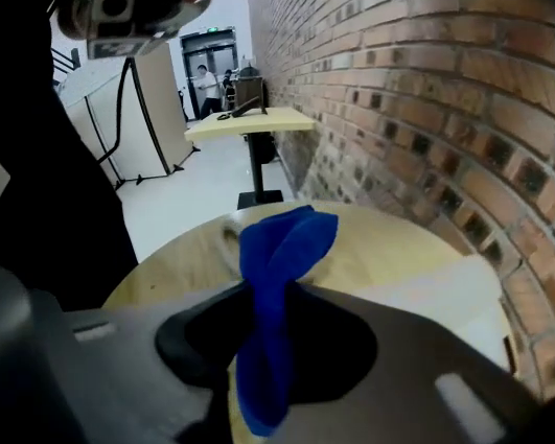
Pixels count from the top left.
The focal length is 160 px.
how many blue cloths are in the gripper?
just one
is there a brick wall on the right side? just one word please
yes
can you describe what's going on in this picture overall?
a gripper is holding a piece of blue cloth over a round, light wooden table beside a brick wall. further back there's another pale-topped table with some dark items on it. a person in a light top is by a doorway at the far end of the room.
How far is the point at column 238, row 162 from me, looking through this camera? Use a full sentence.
The image puts the point at column 238, row 162 at a depth of 2.00 m.
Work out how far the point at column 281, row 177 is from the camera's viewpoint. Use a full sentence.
Along the camera's viewing axis, the point at column 281, row 177 is 1.71 m out.
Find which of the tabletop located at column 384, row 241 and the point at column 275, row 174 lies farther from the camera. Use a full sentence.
Comparing how far the tabletop located at column 384, row 241 and the point at column 275, row 174 are from the camera, the farther is the point at column 275, row 174.
